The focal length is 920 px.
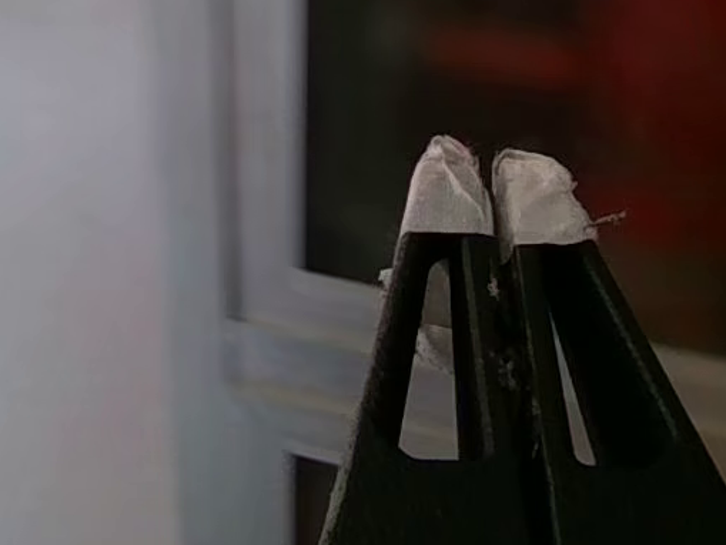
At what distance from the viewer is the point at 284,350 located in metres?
0.470

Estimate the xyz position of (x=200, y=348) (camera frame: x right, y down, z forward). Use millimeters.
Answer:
(-85, 39, 484)

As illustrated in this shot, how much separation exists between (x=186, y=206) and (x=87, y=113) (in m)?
0.305

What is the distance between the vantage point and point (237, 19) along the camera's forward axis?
1.301ft

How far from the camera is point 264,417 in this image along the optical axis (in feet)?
1.611

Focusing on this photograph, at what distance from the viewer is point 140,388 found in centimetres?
83.5

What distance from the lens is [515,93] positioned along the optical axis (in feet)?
1.248

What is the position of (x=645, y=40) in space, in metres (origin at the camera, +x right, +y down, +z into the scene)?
(0.112, -0.092, 0.355)

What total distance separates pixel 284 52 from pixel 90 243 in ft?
1.389

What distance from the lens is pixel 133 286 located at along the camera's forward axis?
2.551 ft

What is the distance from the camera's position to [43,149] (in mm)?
735

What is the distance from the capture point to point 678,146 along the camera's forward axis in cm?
37.3

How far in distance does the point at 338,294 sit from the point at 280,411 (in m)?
0.077

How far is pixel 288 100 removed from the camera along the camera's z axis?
411 mm

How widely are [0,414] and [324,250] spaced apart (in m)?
0.593

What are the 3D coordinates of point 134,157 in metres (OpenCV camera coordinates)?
(-0.177, -0.089, 0.710)

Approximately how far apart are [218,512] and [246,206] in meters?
0.194

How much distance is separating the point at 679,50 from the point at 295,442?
0.912 ft
